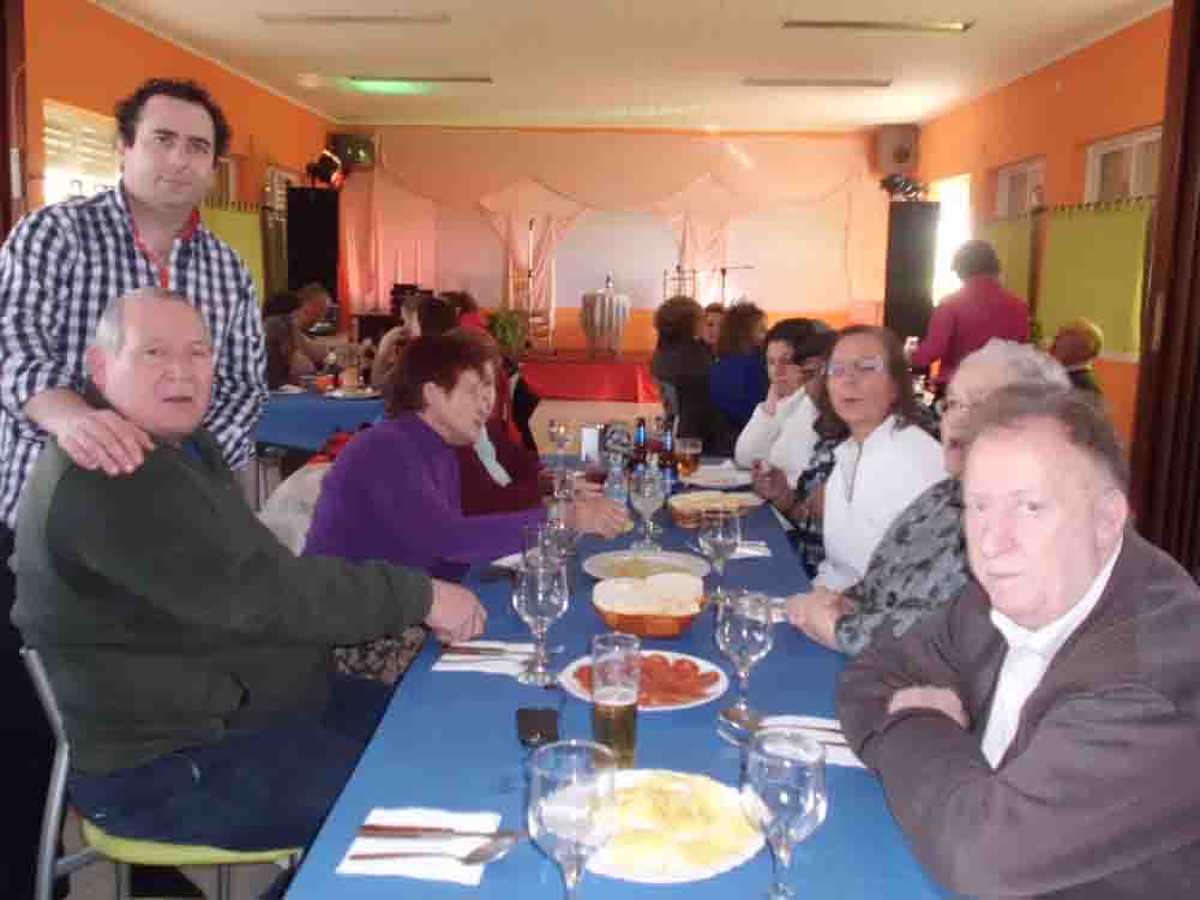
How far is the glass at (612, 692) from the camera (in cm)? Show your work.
Edges: (618, 633), (618, 766)
Physical span ≈ 16.2 cm
Apparent span = 766 - 633 = 133 px
Focal length ≈ 1140 px
Depth = focal length * physical span / apparent span = 1140 * 16.2 / 133 = 138.9 cm
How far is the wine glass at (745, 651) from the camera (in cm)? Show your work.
Edges: (744, 590), (744, 732)
Physical span ≈ 19.9 cm
Apparent span = 732 - 590 = 142 px
Depth = focal length * physical span / apparent span = 1140 * 19.9 / 142 = 159.8 cm
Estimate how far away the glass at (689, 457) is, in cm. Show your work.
Edges: (687, 437), (687, 476)
Physical span ≈ 11.4 cm
Apparent span = 476 - 437 = 39 px
Depth = focal length * physical span / apparent span = 1140 * 11.4 / 39 = 333.2 cm
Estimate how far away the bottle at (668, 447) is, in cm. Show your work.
Edges: (666, 416), (669, 477)
Physical span ≈ 17.1 cm
Apparent span = sqrt((669 - 666)^2 + (477 - 416)^2) = 61 px
Depth = focal length * physical span / apparent span = 1140 * 17.1 / 61 = 319.6 cm
